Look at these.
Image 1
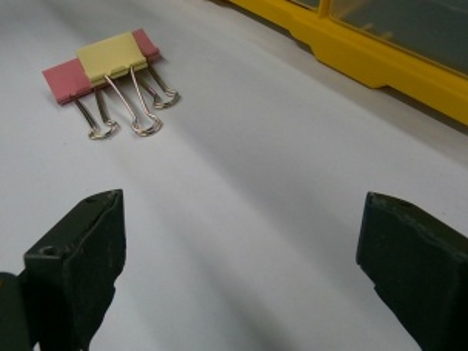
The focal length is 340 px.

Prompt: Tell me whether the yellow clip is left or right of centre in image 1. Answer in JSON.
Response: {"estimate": "left"}

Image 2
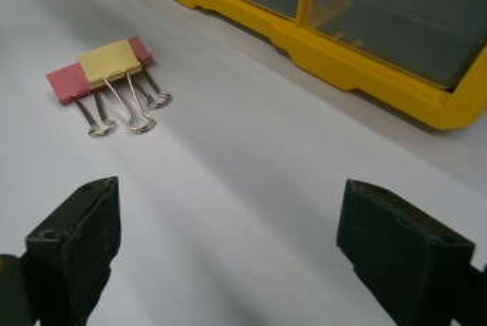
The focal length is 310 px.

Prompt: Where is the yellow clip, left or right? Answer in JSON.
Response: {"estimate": "left"}

